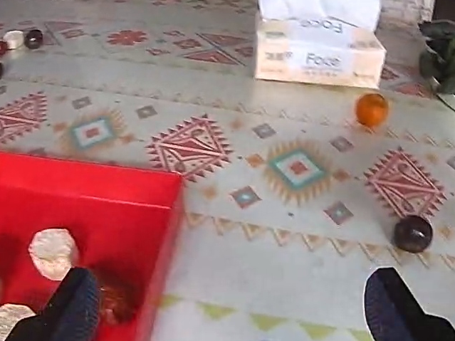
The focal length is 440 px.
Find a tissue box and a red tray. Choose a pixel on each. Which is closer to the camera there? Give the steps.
Tissue box: at (315, 50), depth ≈ 43.7 cm
Red tray: at (122, 215), depth ≈ 30.1 cm
Compare the depths: 30.1 < 43.7
Closer to the camera: red tray
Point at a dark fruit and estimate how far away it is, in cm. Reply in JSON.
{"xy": [414, 231], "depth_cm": 27.7}
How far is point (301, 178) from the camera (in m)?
0.348
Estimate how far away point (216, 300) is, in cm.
25.5
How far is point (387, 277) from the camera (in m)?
0.105
